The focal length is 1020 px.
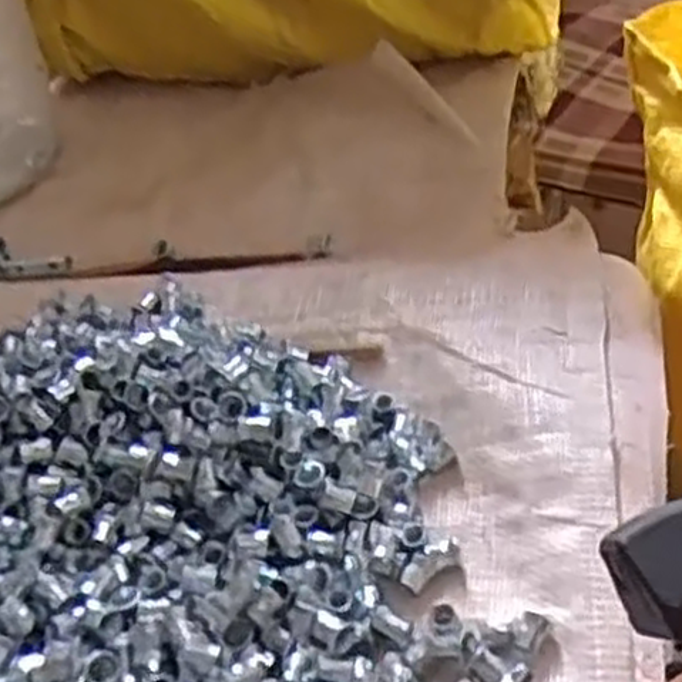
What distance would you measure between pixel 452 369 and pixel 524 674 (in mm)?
140

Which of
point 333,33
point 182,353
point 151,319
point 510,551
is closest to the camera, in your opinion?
point 510,551

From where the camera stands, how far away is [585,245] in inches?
19.56

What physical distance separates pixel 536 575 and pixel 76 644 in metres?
0.164

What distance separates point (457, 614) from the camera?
15.07 inches

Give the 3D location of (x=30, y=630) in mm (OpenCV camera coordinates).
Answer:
(-107, 99, 398)

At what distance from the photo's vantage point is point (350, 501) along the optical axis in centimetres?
41.4

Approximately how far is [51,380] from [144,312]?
0.065 metres

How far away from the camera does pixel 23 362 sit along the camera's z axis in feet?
1.536

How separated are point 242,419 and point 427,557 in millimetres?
95

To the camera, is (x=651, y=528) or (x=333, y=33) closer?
(x=651, y=528)

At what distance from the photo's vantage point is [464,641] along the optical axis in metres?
0.366

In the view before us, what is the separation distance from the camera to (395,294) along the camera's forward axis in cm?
49.6

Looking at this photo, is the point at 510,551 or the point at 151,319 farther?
the point at 151,319

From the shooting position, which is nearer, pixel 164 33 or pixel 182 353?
pixel 182 353

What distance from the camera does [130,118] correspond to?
0.663 metres

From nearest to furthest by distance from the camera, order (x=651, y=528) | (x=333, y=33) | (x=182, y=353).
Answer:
(x=651, y=528) < (x=182, y=353) < (x=333, y=33)

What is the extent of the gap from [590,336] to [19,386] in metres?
0.245

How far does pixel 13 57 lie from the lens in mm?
608

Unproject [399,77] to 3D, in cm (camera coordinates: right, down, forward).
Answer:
(3.4, -15.6, 59.5)

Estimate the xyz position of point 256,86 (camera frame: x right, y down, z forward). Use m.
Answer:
(-0.054, -0.164, 0.654)

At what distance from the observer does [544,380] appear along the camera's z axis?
1.435ft

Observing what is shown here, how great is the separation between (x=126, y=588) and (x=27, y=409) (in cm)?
9.1
